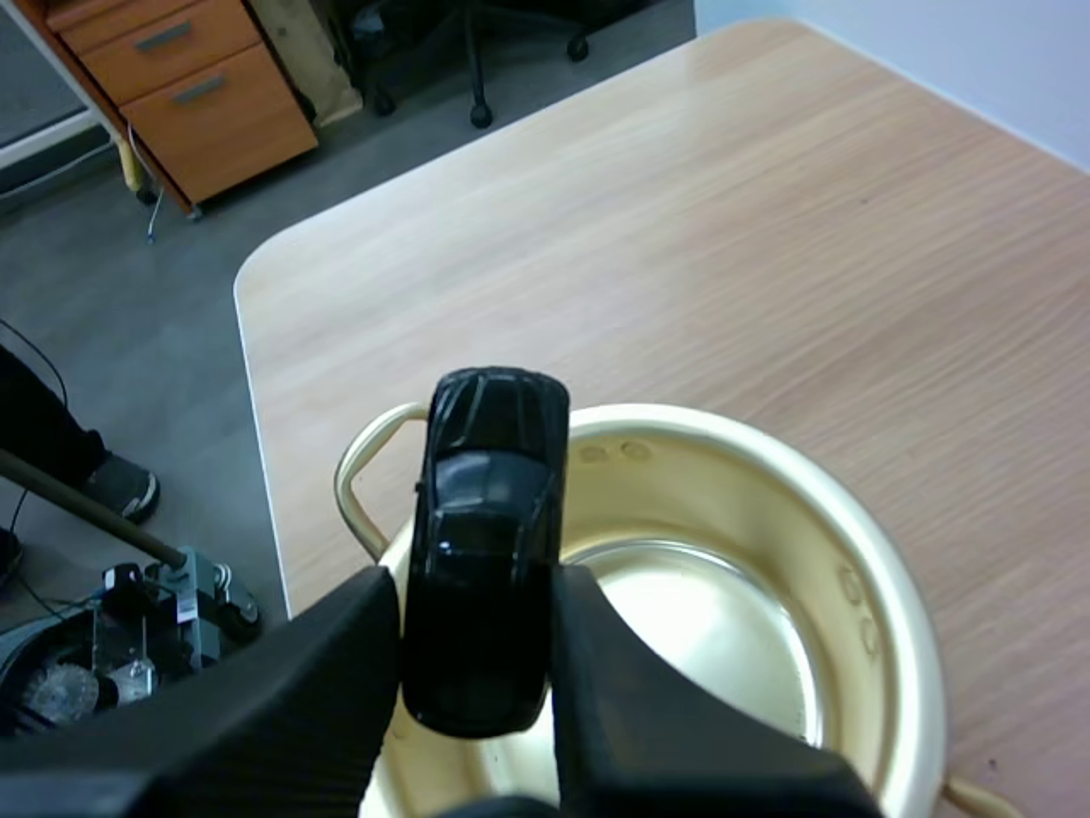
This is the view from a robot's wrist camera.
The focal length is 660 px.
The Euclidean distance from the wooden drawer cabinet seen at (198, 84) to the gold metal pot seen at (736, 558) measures 1.674 m.
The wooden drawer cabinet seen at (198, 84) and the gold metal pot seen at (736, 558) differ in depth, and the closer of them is the gold metal pot.
